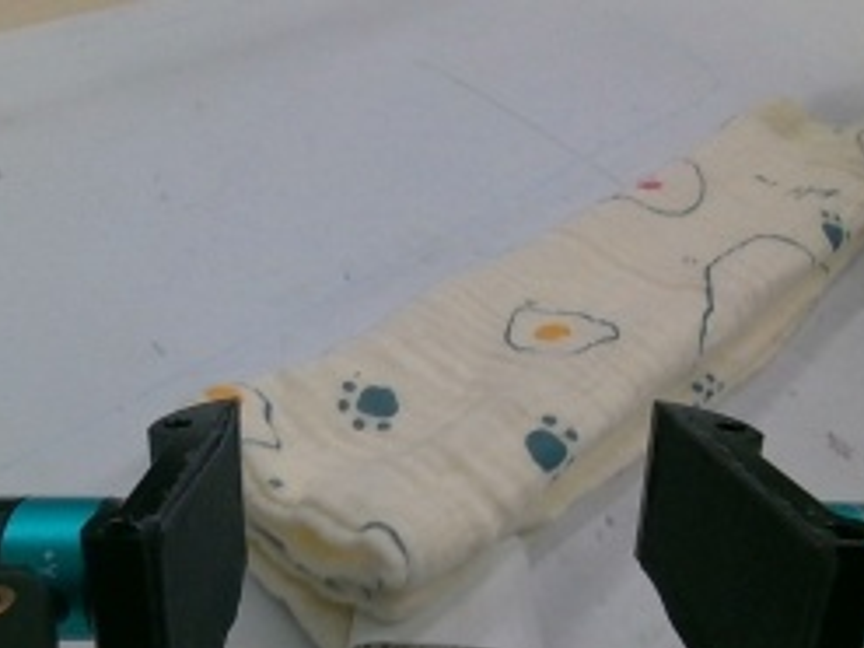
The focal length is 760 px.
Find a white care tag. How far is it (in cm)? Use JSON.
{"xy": [480, 621], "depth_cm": 16.1}
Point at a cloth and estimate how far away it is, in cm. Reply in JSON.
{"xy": [428, 439], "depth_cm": 17.0}
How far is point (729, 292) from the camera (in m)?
0.22
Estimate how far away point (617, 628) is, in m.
0.18
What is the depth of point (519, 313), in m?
0.21
